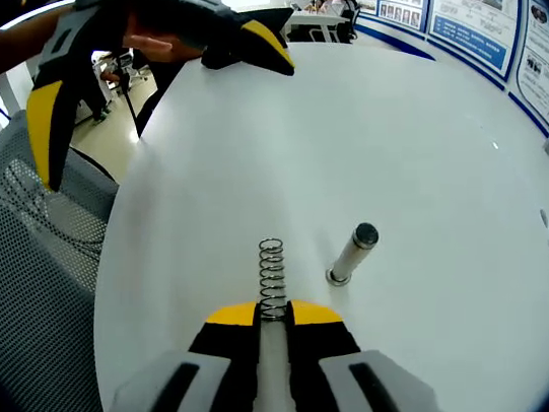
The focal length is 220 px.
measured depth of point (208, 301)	0.12 meters.
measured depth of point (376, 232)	0.08 meters.
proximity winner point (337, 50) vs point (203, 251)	Point (203, 251).
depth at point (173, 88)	0.34 meters.
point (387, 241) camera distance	0.14 meters.
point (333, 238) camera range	0.15 meters.
